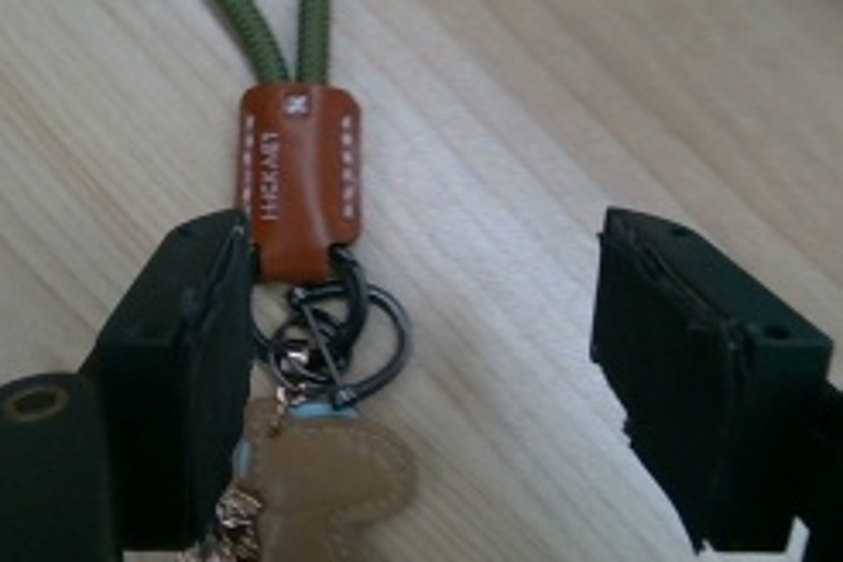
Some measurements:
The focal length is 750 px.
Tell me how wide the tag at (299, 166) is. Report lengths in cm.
That'd be about 2.4 cm.
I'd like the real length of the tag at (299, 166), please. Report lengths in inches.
I make the tag at (299, 166) about 1.6 in.
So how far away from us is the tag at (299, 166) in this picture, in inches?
About 5.8 in.
